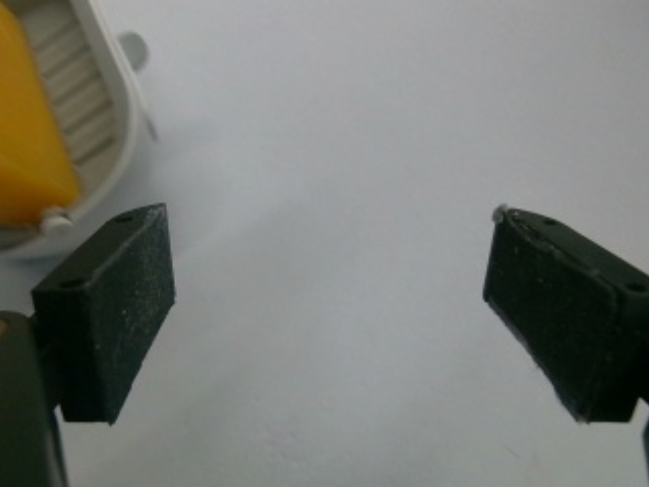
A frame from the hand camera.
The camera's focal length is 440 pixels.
Which one is more distant from the lens: the ribbed white dish seen at [90, 112] or the point at [424, 317]?
the point at [424, 317]

Which one is more distant from the lens: the point at [191, 433] or the point at [593, 313]?
the point at [191, 433]

Which one is more distant from the lens: the point at [577, 402] or the point at [88, 455]?
the point at [88, 455]

Which one is more distant from the lens: the point at [556, 364] or the point at [489, 143]?
the point at [489, 143]

What is the true 3D distance from the ribbed white dish seen at [90, 112] to the point at [593, 313]?
188 millimeters

Please determine how far apart the point at [577, 402] and the point at [424, 317] are.
130 millimeters

